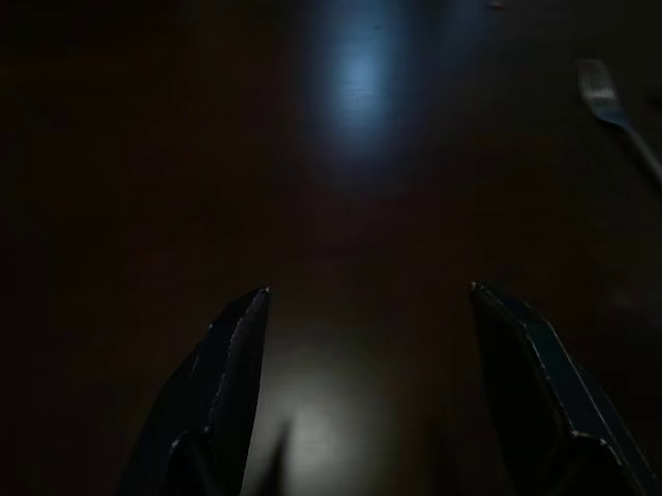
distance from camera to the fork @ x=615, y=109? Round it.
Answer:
The fork @ x=615, y=109 sits about 29 cm away.
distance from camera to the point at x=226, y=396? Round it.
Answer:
The point at x=226, y=396 sits about 7 cm away.
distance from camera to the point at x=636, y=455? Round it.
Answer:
The point at x=636, y=455 sits about 6 cm away.
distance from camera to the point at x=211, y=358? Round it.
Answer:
The point at x=211, y=358 sits about 8 cm away.
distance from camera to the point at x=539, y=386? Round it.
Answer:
The point at x=539, y=386 sits about 7 cm away.
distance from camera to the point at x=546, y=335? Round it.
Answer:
The point at x=546, y=335 sits about 8 cm away.
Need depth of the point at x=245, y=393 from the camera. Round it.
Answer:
Close to 8 cm.
